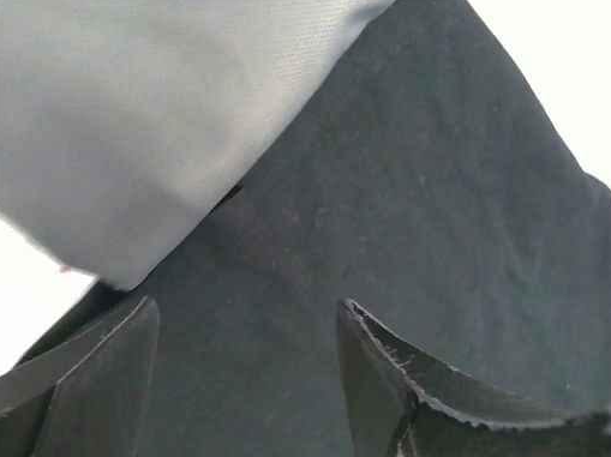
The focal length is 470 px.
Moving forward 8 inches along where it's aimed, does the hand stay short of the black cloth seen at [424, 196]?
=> no
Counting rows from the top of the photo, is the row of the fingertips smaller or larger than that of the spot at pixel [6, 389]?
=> smaller
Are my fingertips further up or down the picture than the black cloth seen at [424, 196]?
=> down
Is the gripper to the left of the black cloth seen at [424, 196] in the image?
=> yes
